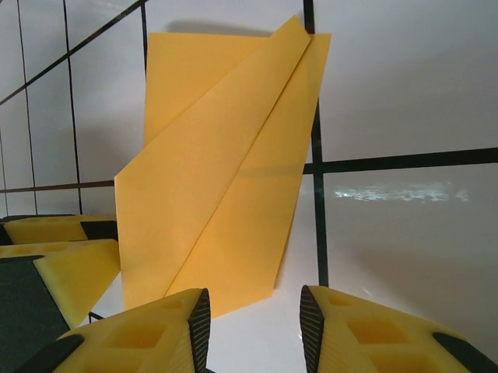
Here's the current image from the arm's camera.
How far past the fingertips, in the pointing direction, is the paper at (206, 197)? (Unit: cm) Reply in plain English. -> Along the tool axis, the paper at (206, 197) sits beyond the tool tip by 5.3 cm.
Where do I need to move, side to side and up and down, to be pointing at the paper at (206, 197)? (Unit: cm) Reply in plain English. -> The horizontal and vertical correction to target the paper at (206, 197) is 2.1 cm to the left and 0.8 cm up.
